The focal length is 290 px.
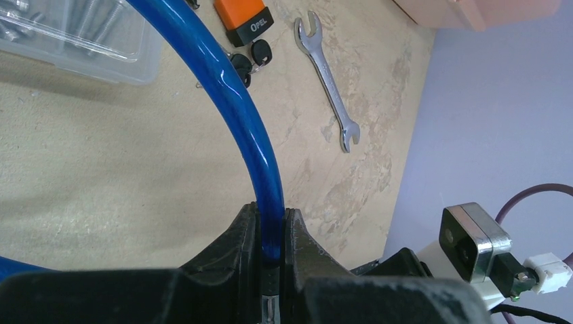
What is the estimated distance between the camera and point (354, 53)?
1.424 feet

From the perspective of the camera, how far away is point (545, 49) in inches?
22.92

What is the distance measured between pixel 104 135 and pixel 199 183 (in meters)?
0.092

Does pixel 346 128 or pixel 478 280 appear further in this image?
pixel 346 128

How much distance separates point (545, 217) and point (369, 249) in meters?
0.343

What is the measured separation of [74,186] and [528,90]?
77.6cm

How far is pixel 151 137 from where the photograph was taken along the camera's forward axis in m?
0.237

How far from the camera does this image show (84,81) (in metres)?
0.196

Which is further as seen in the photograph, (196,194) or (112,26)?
(196,194)

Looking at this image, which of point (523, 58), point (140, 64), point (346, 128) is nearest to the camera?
point (140, 64)

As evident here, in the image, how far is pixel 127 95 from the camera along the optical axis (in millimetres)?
217

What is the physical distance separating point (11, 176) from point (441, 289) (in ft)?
0.777

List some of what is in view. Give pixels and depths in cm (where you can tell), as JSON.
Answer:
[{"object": "silver wrench", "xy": [328, 74], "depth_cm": 38.4}, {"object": "blue cable", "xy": [251, 114]}, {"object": "orange padlock", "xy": [244, 15], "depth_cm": 25.4}]

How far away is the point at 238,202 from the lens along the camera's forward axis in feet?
1.054

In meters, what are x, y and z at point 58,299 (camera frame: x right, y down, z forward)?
(-0.024, 0.015, 0.031)

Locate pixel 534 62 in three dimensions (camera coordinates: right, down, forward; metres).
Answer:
(0.513, -0.206, 0.591)

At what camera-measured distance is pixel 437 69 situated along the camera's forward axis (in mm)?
710

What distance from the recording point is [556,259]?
0.560 feet
